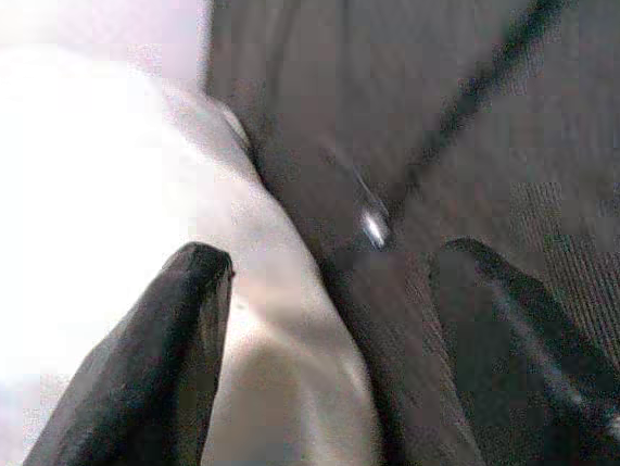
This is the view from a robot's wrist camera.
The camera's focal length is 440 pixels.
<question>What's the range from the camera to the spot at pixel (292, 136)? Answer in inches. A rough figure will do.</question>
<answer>Close to 11 inches.</answer>
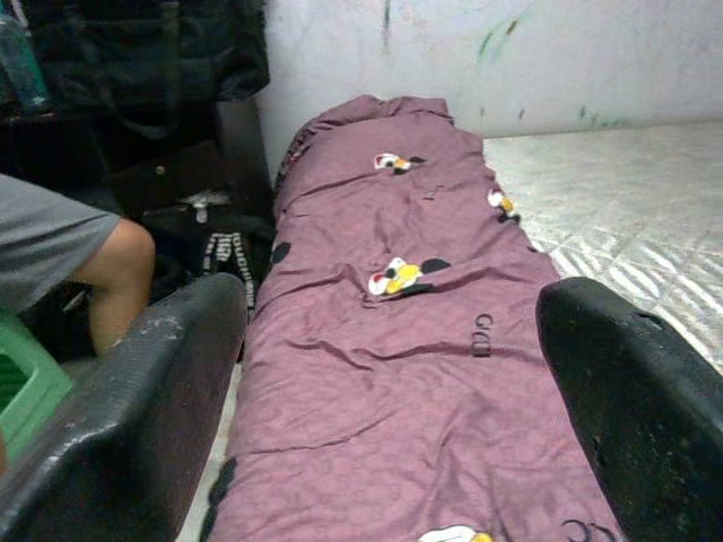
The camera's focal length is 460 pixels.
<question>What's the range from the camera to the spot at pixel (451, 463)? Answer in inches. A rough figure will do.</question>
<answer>Close to 18 inches.</answer>
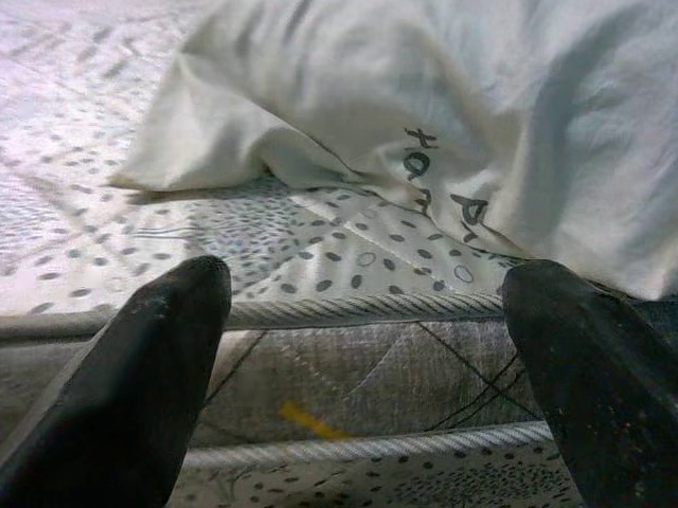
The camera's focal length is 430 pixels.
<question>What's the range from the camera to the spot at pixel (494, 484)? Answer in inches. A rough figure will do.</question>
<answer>Close to 10 inches.</answer>
